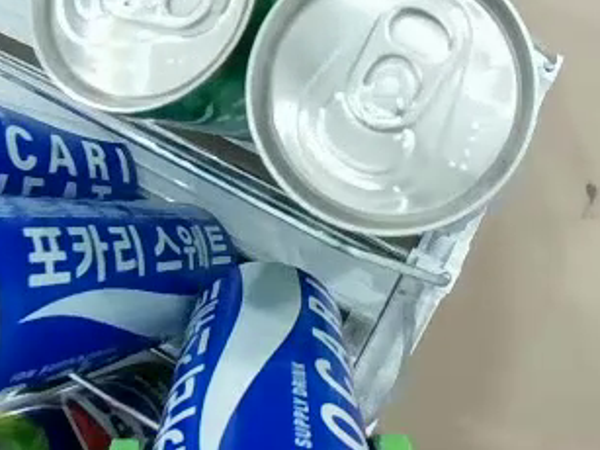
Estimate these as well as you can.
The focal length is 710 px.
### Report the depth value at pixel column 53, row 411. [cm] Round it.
19 centimetres

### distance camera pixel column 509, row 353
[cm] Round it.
26 centimetres

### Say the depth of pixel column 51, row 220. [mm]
165 millimetres

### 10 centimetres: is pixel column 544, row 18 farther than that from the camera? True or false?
true

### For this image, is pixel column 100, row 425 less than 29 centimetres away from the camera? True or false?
true

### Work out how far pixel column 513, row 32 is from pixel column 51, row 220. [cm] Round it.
11 centimetres

